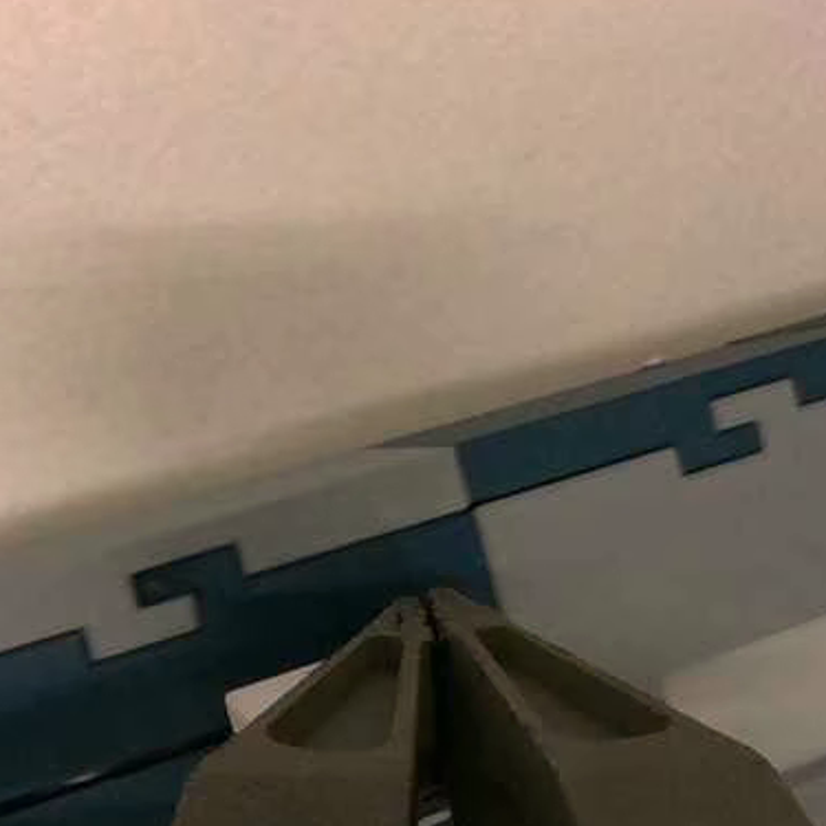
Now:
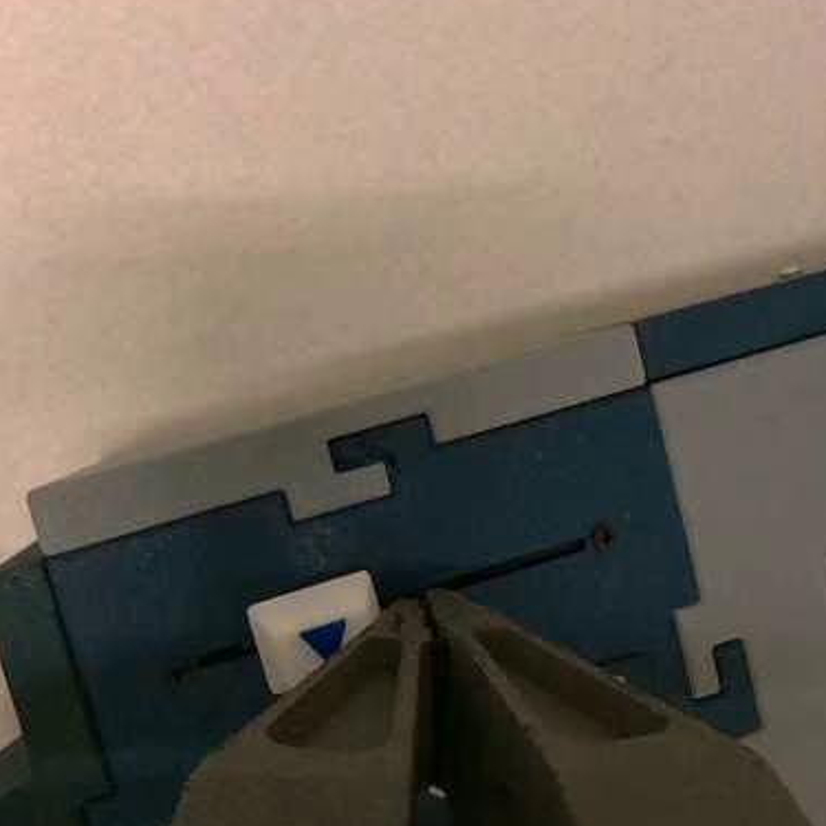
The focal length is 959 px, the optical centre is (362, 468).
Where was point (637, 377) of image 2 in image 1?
[460, 500]
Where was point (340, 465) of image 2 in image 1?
[144, 600]
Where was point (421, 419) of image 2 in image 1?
[228, 551]
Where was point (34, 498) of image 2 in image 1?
out of view
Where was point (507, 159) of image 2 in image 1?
[371, 248]
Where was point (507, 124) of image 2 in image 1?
[371, 212]
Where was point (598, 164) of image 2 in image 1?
[464, 252]
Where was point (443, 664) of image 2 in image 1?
on the gripper
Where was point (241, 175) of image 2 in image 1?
[94, 264]
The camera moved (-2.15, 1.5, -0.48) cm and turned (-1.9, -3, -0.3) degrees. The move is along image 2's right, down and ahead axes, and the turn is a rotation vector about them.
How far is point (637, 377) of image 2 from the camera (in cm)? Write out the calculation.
Match in image 1: (460, 500)
Lens distortion: small
Corrected for the turn = (460, 500) rotated by (1.9, 3, 0.3) degrees = (511, 469)
Shift in x = 511 - 637 = -126 px
Pixels from centre = 511 - 362 = 149 px
Depth = (focal length · move right - pixels from centre · move ahead) / shift = (959 · (-2.15) - 149 · (-0.48)) / (-126) = (-2061.85 - (-71.52)) / (-126) = -1990.33 / (-126) = 15.8 cm
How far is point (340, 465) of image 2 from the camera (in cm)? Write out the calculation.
Match in image 1: (144, 600)
Lens distortion: small
Corrected for the turn = (144, 600) rotated by (1.9, 3, 0.3) degrees = (196, 566)
Shift in x = 196 - 340 = -144 px
Pixels from centre = 196 - 362 = -166 px
Depth = (focal length · move right - pixels from centre · move ahead) / shift = (959 · (-2.15) - (-166) · (-0.48)) / (-144) = (-2061.85 - 79.68) / (-144) = -2141.53 / (-144) = 14.9 cm
